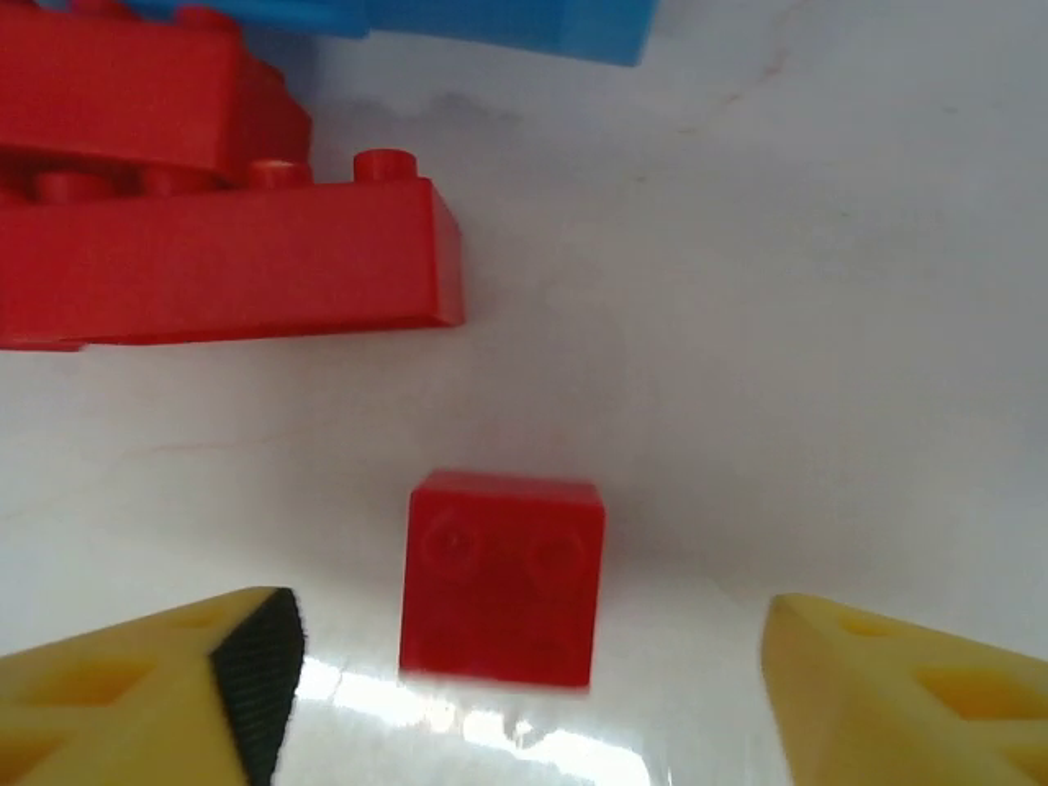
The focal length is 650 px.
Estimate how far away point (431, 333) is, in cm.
12.1
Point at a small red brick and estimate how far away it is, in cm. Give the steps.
Position in the image: (505, 573)
Opposite edges: (405, 569), (597, 588)
Size in pixels = sqrt((597 - 405)**2 + (588 - 569)**2) = 193 px
Actual size ~ 3.0 cm
Depth = focal length * actual size / size in pixels = 650 * 3.0 / 193 = 10.1 cm
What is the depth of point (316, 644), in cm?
12.5
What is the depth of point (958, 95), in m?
0.116
